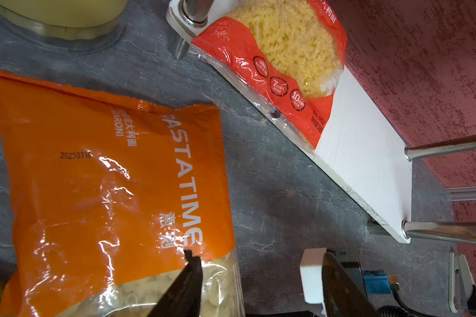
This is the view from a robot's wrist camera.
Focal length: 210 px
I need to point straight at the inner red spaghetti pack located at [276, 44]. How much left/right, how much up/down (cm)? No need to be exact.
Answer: right by 2 cm; up by 7 cm
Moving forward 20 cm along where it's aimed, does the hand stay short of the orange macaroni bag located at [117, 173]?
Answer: nope
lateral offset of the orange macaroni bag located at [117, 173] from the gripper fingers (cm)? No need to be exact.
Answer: left by 11 cm
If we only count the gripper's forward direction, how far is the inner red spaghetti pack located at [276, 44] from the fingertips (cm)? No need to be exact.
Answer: 19 cm
